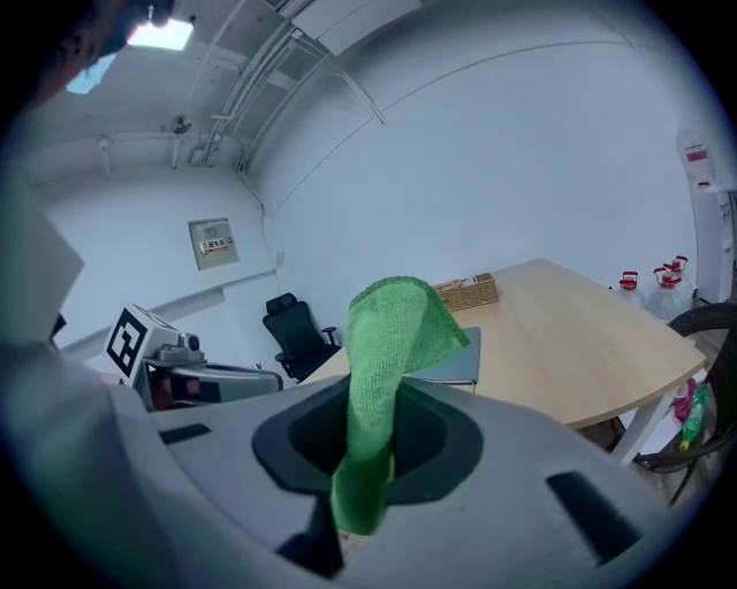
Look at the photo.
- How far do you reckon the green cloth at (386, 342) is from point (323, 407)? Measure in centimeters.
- 4.5 cm.
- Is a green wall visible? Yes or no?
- No.
